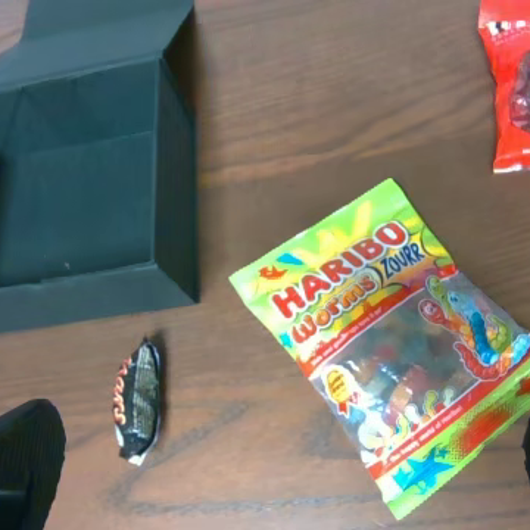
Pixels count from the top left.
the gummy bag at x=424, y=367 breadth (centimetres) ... 12.6
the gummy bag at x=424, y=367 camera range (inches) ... 11.5
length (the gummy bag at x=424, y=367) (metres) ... 0.179
